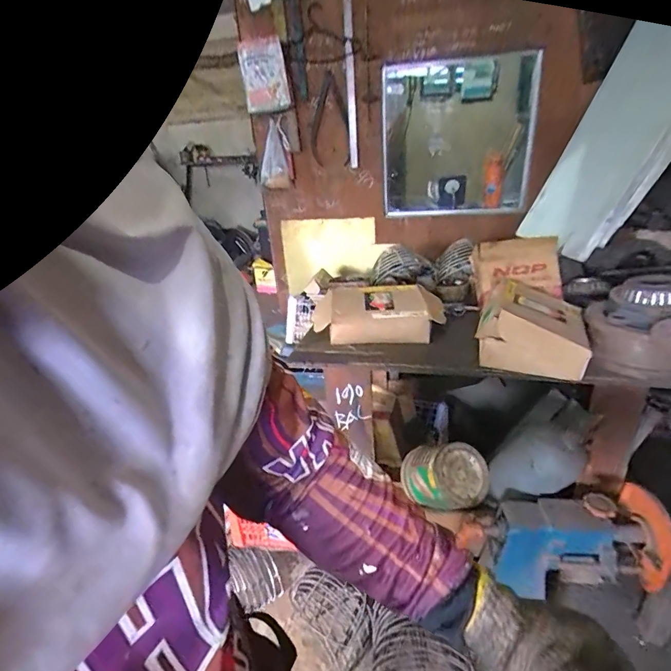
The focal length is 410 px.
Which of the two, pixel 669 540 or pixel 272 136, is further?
pixel 272 136

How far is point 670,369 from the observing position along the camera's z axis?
83.4cm

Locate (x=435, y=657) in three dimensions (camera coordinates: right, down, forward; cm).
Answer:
(24.1, 77.3, 97.7)

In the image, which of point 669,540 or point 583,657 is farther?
point 669,540

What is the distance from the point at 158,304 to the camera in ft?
0.643

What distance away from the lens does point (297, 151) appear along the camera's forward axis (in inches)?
71.02

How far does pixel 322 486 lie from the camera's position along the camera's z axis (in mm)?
345

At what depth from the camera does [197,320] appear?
0.202 m

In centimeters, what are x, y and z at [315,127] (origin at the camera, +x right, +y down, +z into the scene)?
(-8.5, -86.8, 170.2)

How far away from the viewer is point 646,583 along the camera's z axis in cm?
92.5

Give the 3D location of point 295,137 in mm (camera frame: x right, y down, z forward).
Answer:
(-171, -850, 1749)

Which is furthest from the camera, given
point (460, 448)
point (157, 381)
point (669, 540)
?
point (460, 448)

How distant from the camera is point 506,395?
5.194ft

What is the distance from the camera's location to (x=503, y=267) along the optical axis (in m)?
1.184

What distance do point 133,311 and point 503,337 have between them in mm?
833

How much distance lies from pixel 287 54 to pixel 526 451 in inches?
64.81

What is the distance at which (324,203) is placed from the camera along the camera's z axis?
1873 millimetres

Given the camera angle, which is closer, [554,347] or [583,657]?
[583,657]

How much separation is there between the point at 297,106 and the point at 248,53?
0.251 meters

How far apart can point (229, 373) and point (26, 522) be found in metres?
0.109

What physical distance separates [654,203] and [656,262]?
19.1 centimetres

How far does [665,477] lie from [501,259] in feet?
2.421

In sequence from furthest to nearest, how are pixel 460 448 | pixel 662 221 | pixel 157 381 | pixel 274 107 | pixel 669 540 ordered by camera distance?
1. pixel 274 107
2. pixel 662 221
3. pixel 460 448
4. pixel 669 540
5. pixel 157 381
